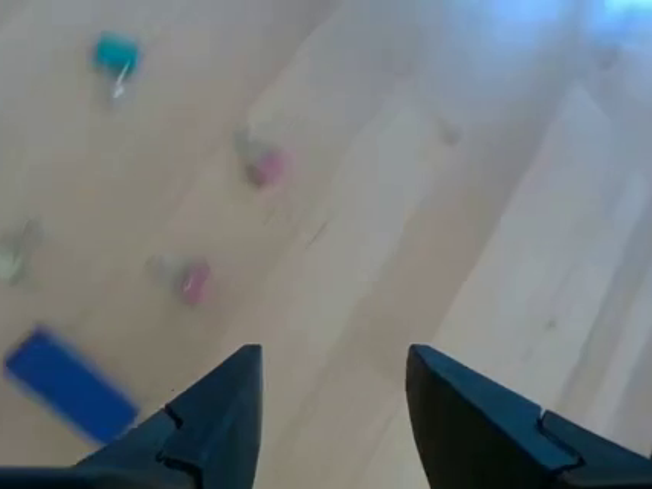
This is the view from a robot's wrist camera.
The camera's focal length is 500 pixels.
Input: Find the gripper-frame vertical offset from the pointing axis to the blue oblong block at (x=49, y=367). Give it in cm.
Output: down: 3.5 centimetres
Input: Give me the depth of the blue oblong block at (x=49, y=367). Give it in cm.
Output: about 17.9 centimetres
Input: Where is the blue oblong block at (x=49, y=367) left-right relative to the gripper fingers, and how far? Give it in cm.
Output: left: 9.3 centimetres
